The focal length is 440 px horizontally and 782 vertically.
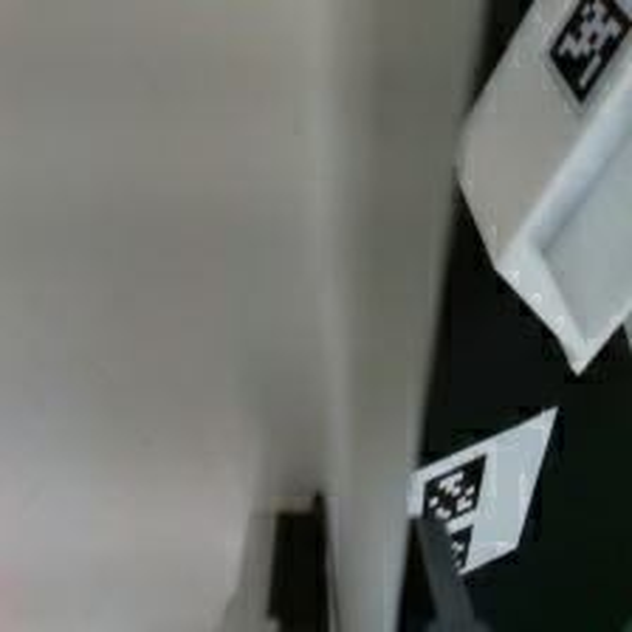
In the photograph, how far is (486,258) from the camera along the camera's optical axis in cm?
23.7

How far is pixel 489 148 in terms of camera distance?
0.182 m

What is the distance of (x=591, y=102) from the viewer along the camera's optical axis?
0.154 m

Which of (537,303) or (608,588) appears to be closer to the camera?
(537,303)

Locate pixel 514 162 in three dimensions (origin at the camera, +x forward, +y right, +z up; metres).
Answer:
(0.173, 0.075, 0.032)

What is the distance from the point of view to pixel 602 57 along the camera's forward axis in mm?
153

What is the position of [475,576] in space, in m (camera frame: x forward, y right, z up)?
(0.429, 0.149, -0.144)

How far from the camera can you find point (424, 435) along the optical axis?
0.296 metres

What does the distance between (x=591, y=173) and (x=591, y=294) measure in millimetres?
34

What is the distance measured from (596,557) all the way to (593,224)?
1.199ft

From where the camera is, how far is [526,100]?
17.4cm

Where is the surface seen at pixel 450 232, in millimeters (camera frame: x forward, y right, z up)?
(181, 53, 18)

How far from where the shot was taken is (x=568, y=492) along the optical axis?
39.6 centimetres

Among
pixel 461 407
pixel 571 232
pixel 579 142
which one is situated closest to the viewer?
pixel 579 142

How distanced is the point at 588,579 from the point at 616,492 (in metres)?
0.130

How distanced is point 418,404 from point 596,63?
13.4cm

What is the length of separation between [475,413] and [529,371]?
37mm

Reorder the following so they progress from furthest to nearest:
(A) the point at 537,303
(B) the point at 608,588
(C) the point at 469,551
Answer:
1. (B) the point at 608,588
2. (C) the point at 469,551
3. (A) the point at 537,303

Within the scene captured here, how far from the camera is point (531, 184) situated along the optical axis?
0.166 metres

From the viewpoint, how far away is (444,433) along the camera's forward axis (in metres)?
0.302

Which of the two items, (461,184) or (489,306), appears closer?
(461,184)

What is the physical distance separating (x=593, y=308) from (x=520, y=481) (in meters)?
0.167

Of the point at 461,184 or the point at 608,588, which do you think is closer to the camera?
the point at 461,184
